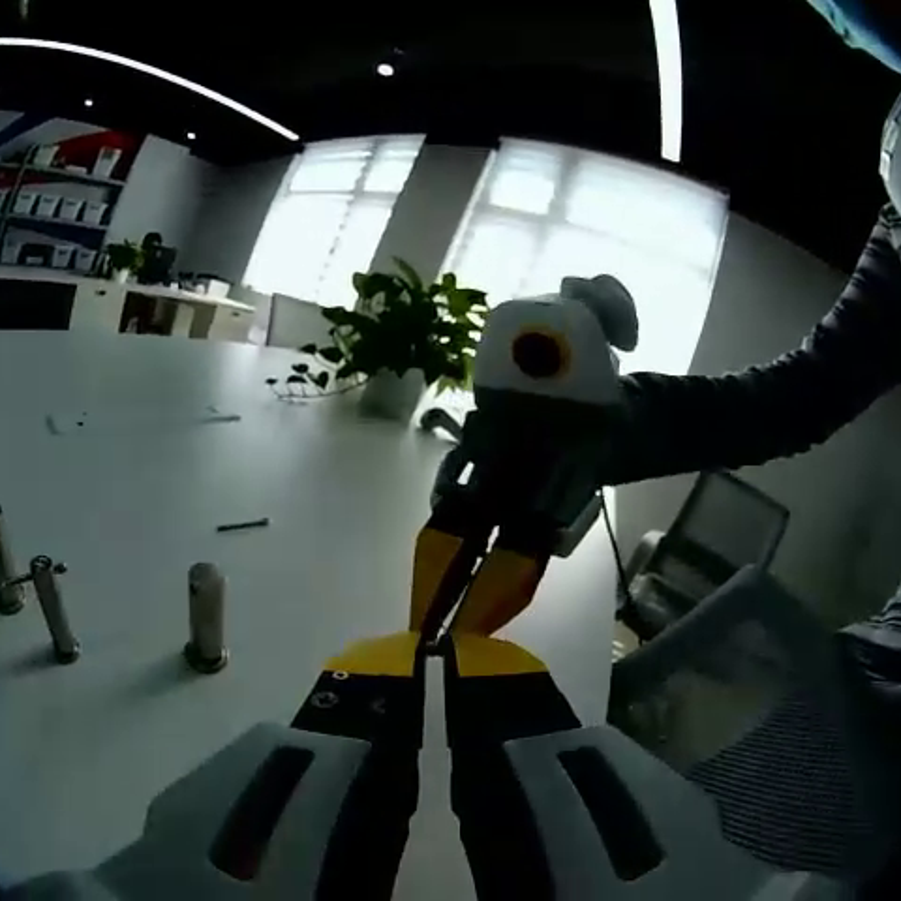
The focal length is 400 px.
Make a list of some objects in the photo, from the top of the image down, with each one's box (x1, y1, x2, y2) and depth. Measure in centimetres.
1. green potted plant: [105, 240, 143, 283], 210.8 cm
2. green potted plant: [280, 259, 488, 420], 82.8 cm
3. mesh office chair: [618, 471, 788, 640], 140.8 cm
4. metal cylinder: [184, 563, 229, 674], 17.4 cm

